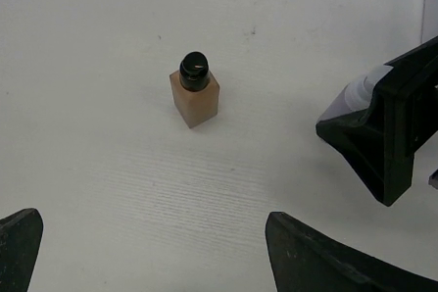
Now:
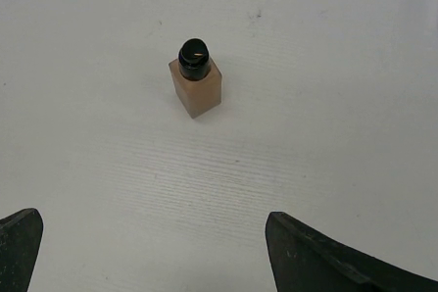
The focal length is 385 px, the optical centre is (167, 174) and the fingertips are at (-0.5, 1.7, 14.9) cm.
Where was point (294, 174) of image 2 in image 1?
[287, 183]
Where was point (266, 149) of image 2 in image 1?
[260, 158]
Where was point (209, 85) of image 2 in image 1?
[207, 96]
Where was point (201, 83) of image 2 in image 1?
[201, 94]
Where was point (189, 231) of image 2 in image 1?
[187, 237]
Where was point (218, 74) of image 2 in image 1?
[216, 86]
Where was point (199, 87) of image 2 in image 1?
[198, 98]
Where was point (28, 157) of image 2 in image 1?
[30, 164]
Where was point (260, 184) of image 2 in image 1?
[254, 192]
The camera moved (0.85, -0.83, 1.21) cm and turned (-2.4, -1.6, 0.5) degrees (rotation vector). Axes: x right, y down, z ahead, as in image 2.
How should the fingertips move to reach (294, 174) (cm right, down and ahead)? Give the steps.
In image 1: (287, 183)
Lens distortion: small
Without the rotation = (287, 183) rotated by (2.4, 1.6, -0.5) degrees = (299, 166)
Disparity in y = 166 − 174 = -8 px, too small to triangulate
Depth by eye ≈ 33.6 cm
Right of the camera = (x − centre x) × depth ÷ focal length = (294 − 167) × 33.6 ÷ 385 = 11.1 cm
Down from the camera = (y − centre y) × depth ÷ focal length = (174 − 174) × 33.6 ÷ 385 = 0.0 cm
Offset = (right, down, depth) − fingertips = (11.1, 0.0, 33.6) − (-0.5, 1.7, 14.9) = (11.6, -1.7, 18.7) cm
Would closing now pinch that exact spot? no
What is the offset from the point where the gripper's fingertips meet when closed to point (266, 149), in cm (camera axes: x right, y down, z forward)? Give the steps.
In image 1: (260, 158)
Lens distortion: small
Without the rotation = (260, 158) rotated by (2.4, 1.6, -0.5) degrees = (272, 141)
Disparity in y = 141 − 149 = -8 px, too small to triangulate
Depth by eye ≈ 34.2 cm
Right of the camera = (x − centre x) × depth ÷ focal length = (266 − 167) × 34.2 ÷ 385 = 8.8 cm
Down from the camera = (y − centre y) × depth ÷ focal length = (149 − 174) × 34.2 ÷ 385 = -2.2 cm
Offset = (right, down, depth) − fingertips = (8.8, -2.2, 34.2) − (-0.5, 1.7, 14.9) = (9.3, -3.9, 19.3) cm
Would closing now pinch that exact spot? no
